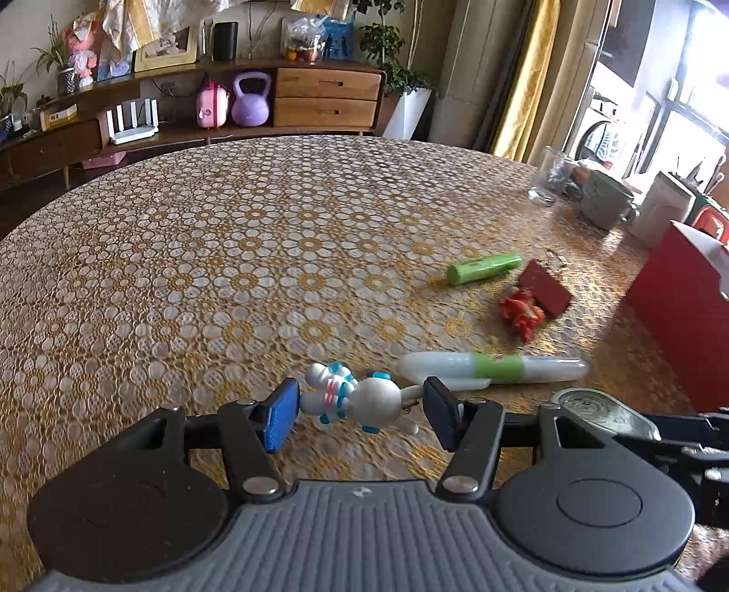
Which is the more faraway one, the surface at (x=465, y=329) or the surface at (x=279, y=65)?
surface at (x=279, y=65)
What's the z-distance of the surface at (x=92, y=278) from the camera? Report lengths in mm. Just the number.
203
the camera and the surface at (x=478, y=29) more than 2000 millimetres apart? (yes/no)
no
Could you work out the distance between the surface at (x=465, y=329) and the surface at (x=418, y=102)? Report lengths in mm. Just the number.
1676
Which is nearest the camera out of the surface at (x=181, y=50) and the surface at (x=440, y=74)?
surface at (x=181, y=50)
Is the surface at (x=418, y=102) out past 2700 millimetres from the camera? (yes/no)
no
